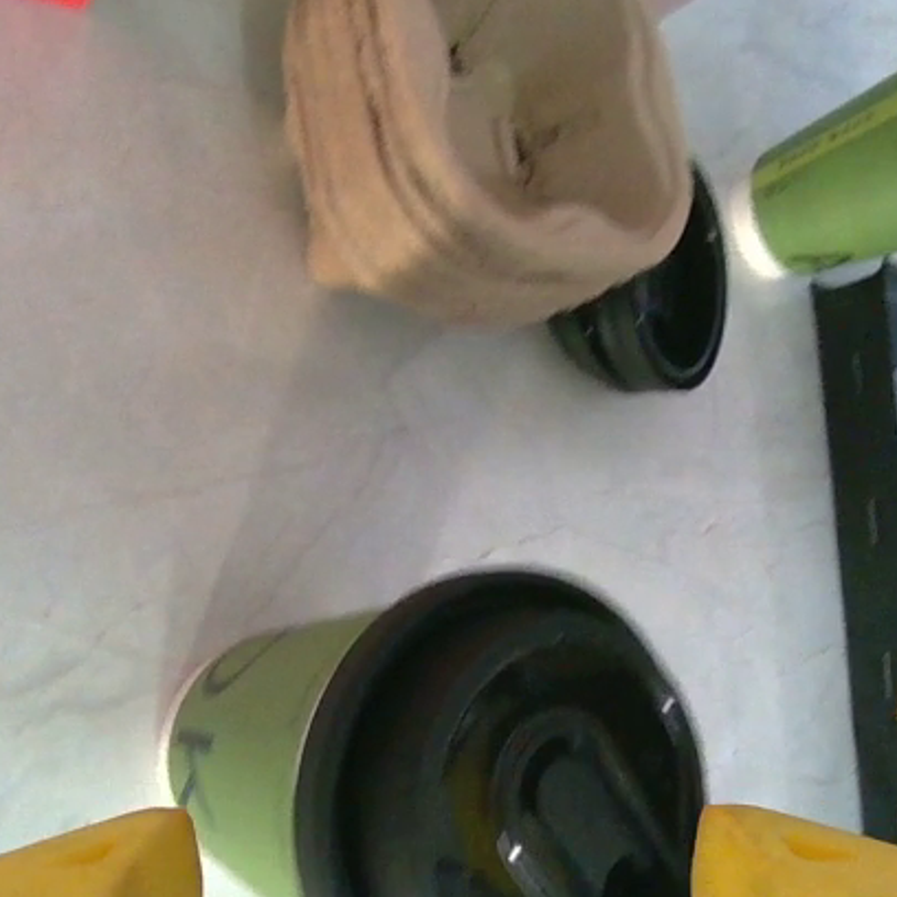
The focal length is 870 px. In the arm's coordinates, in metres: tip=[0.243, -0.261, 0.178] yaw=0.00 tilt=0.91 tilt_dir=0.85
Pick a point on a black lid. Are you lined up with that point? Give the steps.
Black lid: at (522, 792)
Where the gripper would land if lowered vertically: (25, 760)
Error right in the image ≈ 0.046 m
Error up in the image ≈ 0.000 m
Image right, in the arm's axes = (cos(yaw), sin(yaw)) = (cos(0.00), sin(0.00)) = (1.000, 0.000)
Image up, in the arm's axes = (-sin(yaw), cos(yaw)) = (0.000, 1.000)
Move = error right · image right + error up · image up = 0.046 · (1.000, 0.000) + 0.000 · (0.000, 1.000) = (0.046, 0.000) m
Goal = tip + move = (0.243, -0.261) + (0.046, 0.000) = (0.289, -0.261) m
Length of the move = √(0.046² + 0.000²) = 0.046 m
Lined up (within 0.02 m)? 0.046 ≥ 0.02, so no
